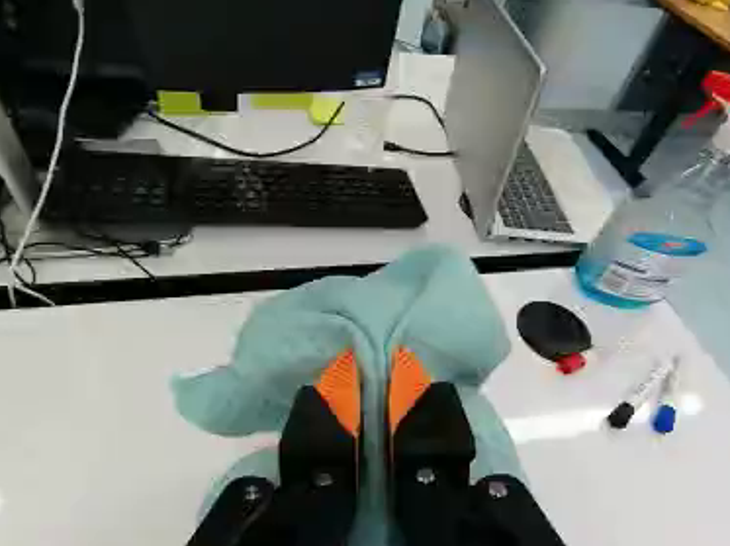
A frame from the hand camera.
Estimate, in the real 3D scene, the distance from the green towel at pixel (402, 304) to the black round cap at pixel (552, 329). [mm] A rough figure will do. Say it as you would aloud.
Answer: Four hundred seven millimetres
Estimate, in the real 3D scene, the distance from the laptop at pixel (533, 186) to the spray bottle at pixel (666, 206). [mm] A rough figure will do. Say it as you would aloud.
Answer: Two hundred twenty-four millimetres
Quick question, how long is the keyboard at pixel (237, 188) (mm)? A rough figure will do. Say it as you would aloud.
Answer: Four hundred twenty-six millimetres
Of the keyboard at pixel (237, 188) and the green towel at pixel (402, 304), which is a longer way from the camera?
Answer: The keyboard
